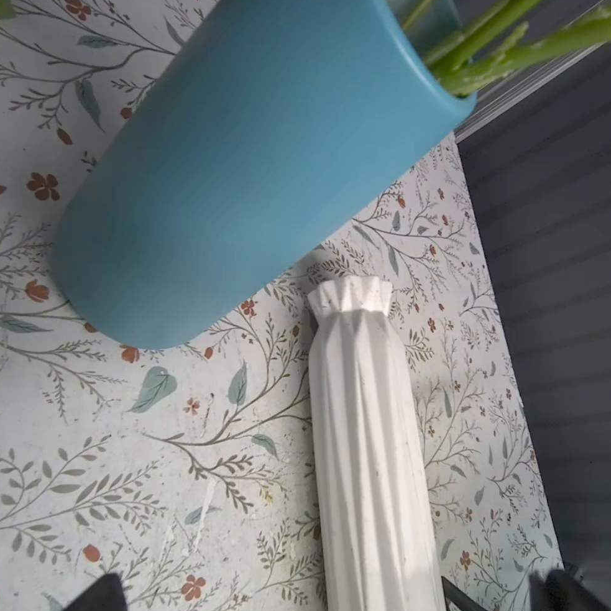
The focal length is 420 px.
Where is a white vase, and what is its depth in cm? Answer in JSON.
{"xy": [386, 608], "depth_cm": 26.6}
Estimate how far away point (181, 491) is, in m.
0.26
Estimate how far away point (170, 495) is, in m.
0.25
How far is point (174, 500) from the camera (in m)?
0.25
